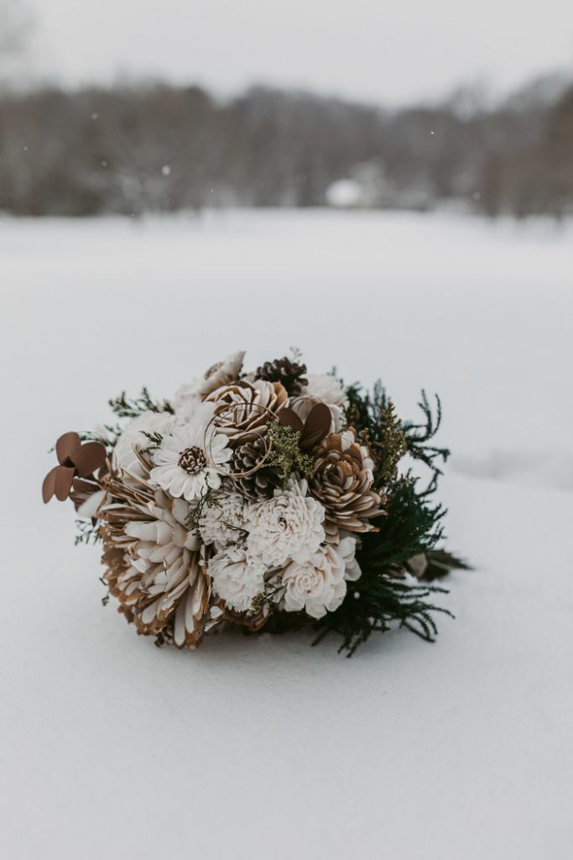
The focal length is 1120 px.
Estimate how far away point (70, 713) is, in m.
0.75
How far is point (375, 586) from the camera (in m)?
0.83
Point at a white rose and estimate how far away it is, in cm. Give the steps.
Pixel: (286, 526)
Opposite edges: (260, 557), (311, 497)
Size in the image = √((311 − 260)² + (557 − 497)²) = 79 px
Actual size ≈ 5.3 cm
Distance from the camera = focal length × actual size ÷ size in the image = 1120 × 5.3 ÷ 79 = 75.1 cm
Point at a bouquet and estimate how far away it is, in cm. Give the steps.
Pixel: (262, 506)
Opposite edges: (42, 489), (440, 523)
Size in the image = √((440 − 42)² + (523 − 489)²) = 399 px
Actual size ≈ 28.6 cm
Distance from the camera = focal length × actual size ÷ size in the image = 1120 × 28.6 ÷ 399 = 80.3 cm
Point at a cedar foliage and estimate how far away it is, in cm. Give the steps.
Pixel: (394, 532)
Opposite edges: (351, 655), (423, 392)
Size in the image = √((423 − 351)² + (655 − 392)²) = 273 px
Actual size ≈ 20.5 cm
Distance from the camera = focal length × actual size ÷ size in the image = 1120 × 20.5 ÷ 273 = 84.1 cm
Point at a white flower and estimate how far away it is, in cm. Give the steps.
Pixel: (190, 457)
Opposite edges: (171, 495), (214, 406)
Size in the image = √((214 − 171)² + (495 − 406)²) = 99 px
Actual size ≈ 6.8 cm
Distance from the camera = focal length × actual size ÷ size in the image = 1120 × 6.8 ÷ 99 = 76.9 cm
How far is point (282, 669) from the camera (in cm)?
80.0
